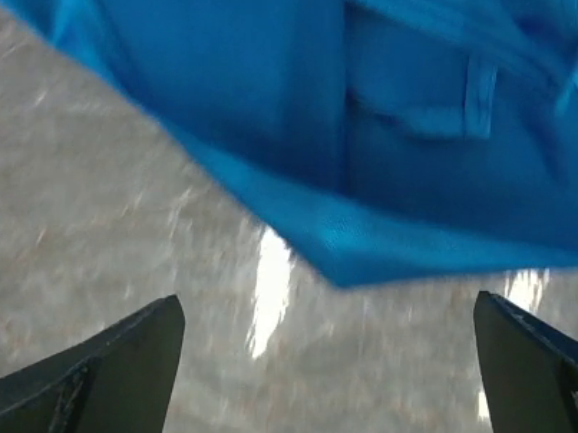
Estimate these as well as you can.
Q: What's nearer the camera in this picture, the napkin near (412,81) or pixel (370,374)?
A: the napkin near (412,81)
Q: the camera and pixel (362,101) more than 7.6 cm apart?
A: yes
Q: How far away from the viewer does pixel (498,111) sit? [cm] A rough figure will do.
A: 18 cm
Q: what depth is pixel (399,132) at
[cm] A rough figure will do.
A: 19 cm
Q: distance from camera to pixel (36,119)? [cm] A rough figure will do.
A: 22 cm
